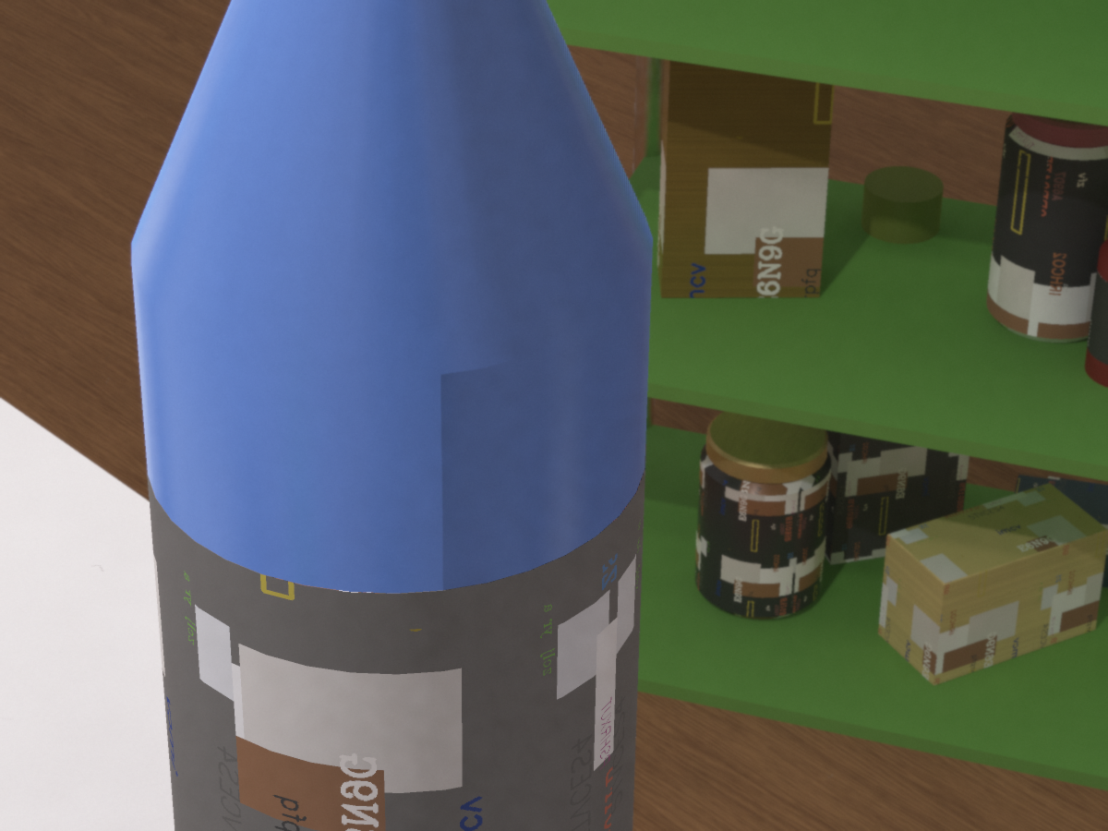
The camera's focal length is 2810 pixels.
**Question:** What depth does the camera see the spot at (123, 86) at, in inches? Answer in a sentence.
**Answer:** The camera is separated from the spot at (123, 86) by 98.9 inches.

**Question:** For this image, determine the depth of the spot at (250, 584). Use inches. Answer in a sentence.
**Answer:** From where the picture was taken, the spot at (250, 584) is about 15.9 inches away.

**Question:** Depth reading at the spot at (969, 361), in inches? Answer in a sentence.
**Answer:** The distance between the lens and the spot at (969, 361) is 66.1 inches.

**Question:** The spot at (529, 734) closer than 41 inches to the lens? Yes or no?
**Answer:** Yes.

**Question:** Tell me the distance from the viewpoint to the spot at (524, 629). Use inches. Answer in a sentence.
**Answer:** Seen from the camera, the spot at (524, 629) lies at a depth of 16.1 inches.

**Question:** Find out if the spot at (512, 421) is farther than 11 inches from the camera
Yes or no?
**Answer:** Yes.

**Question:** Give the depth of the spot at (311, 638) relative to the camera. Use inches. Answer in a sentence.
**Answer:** The spot at (311, 638) has a depth from the camera of 15.9 inches.

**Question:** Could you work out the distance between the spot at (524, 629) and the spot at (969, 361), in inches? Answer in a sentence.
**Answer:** In the real scene, the spot at (524, 629) and the spot at (969, 361) are separated by 51.1 inches, point to point.

